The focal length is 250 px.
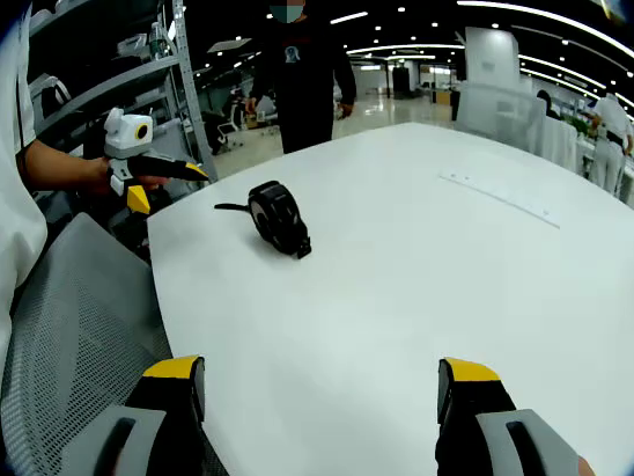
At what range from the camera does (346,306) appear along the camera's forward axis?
0.244 meters

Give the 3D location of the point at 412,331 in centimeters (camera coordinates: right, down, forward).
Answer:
(8.9, 8.8, 20.7)

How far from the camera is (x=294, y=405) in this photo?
16.5 centimetres

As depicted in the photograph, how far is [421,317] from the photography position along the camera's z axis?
217mm

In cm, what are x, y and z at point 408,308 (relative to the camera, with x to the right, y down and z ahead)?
(9.2, 7.1, 22.8)

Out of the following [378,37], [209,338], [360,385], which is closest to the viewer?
[360,385]

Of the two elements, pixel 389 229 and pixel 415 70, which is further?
pixel 415 70

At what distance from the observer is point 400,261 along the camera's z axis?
28.3cm

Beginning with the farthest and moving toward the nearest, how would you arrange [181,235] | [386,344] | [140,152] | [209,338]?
[181,235], [140,152], [209,338], [386,344]

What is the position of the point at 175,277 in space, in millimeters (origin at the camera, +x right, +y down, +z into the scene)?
(-216, 60, 325)

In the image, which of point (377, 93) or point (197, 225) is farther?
point (377, 93)

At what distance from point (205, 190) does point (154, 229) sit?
0.596 feet

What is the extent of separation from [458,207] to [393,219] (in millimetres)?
123

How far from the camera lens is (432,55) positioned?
419.2 centimetres

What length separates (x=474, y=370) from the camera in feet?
0.267

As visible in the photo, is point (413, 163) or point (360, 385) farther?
point (413, 163)

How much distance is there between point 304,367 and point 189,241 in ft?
1.054

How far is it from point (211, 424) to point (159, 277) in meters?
0.263

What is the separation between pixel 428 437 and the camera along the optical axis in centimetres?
12.5

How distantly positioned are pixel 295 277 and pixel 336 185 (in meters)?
0.244

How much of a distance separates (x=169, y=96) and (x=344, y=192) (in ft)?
5.217

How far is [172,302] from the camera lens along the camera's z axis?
280 mm

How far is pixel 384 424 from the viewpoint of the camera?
142 mm
